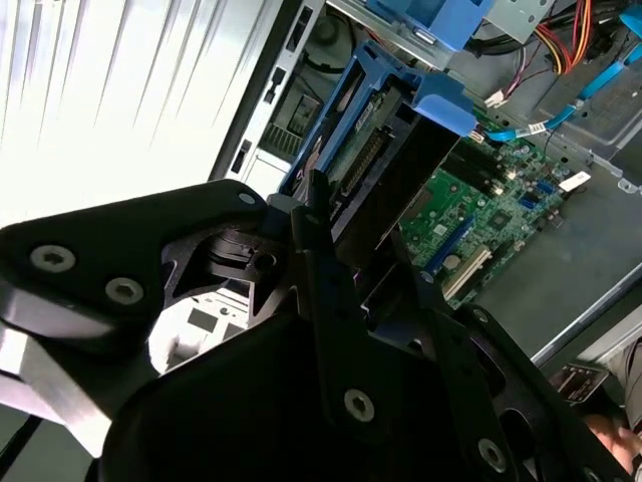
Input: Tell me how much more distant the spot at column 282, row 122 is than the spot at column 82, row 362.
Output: approx. 21.2 centimetres
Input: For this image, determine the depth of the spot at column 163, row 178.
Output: approx. 47.4 centimetres
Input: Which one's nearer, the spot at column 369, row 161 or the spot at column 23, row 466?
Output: the spot at column 369, row 161
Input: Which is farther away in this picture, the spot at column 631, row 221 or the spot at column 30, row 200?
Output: the spot at column 30, row 200
